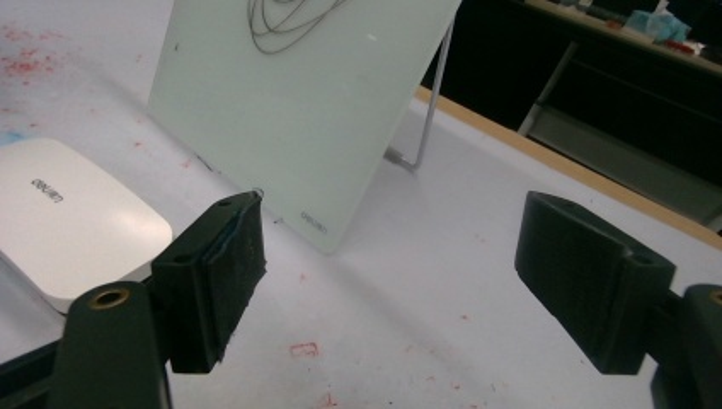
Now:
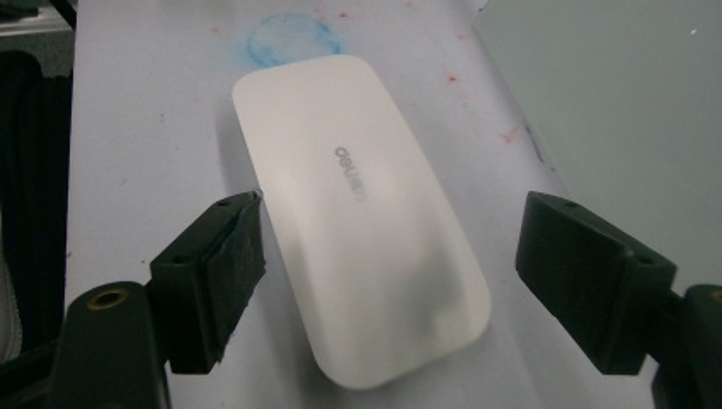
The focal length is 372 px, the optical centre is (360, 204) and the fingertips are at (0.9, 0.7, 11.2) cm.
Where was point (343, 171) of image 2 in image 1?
[39, 190]
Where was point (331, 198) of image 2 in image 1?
[32, 206]
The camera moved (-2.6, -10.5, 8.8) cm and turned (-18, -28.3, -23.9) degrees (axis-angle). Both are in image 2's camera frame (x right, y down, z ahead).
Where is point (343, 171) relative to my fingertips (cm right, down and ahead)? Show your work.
In image 1: (39, 190)
Lens distortion: small
Without the rotation = (39, 190) rotated by (18, 28.3, 23.9) degrees = (307, 6)
Disparity in y = 6 - 171 = -165 px
Pixels from centre = 6 - 204 = -198 px
Depth = (focal length * move down - pixels from centre * move ahead) / disparity = (372 * (-10.5) - (-198) * 8.8) / (-165) = (-3906 - (-1742.4)) / (-165) = -2163.6 / (-165) = 13.1 cm
Right of the camera = (x - centre x) * depth / focal length = (343 - 360) * 13.1 / 372 = -0.6 cm
Down from the camera = (y - centre y) * depth / focal length = (171 - 204) * 13.1 / 372 = -1.2 cm
Offset = (right, down, depth) - fingertips = (-0.6, -1.2, 13.1) - (0.9, 0.7, 11.2) = (-1.5, -1.9, 1.9) cm
Between the fingers? no
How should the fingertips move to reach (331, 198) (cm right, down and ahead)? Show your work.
In image 1: (32, 206)
Lens distortion: small
Without the rotation = (32, 206) rotated by (18, 28.3, 23.9) degrees = (300, 19)
Disparity in y = 19 - 198 = -179 px
Pixels from centre = 19 - 204 = -185 px
Depth = (focal length * move down - pixels from centre * move ahead) / disparity = (372 * (-10.5) - (-185) * 8.8) / (-179) = (-3906 - (-1628)) / (-179) = -2278 / (-179) = 12.7 cm
Right of the camera = (x - centre x) * depth / focal length = (331 - 360) * 12.7 / 372 = -1.0 cm
Down from the camera = (y - centre y) * depth / focal length = (198 - 204) * 12.7 / 372 = -0.2 cm
Offset = (right, down, depth) - fingertips = (-1.0, -0.2, 12.7) - (0.9, 0.7, 11.2) = (-1.9, -0.9, 1.5) cm
Between the fingers? no
